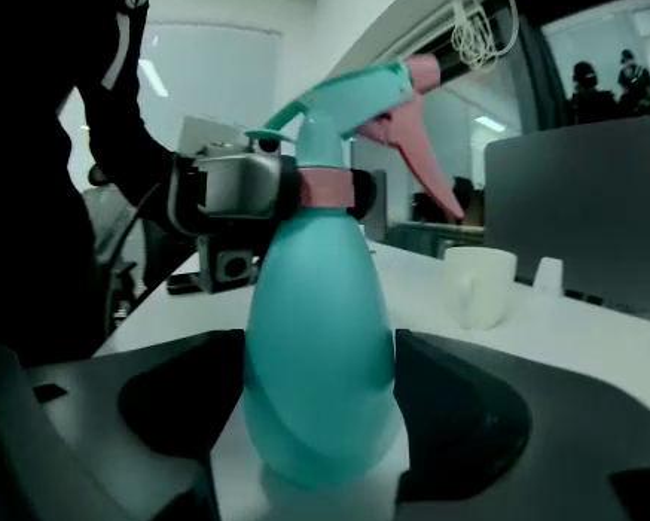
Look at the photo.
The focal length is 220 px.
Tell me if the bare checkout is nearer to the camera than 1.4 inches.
I can't spot any bare checkout.
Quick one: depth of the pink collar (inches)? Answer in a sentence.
The camera's distance to the pink collar comes out to 3.2 inches.
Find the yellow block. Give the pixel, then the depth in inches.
I'd need a view that shows the yellow block, and this one doesn't.
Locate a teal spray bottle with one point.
x=320, y=347
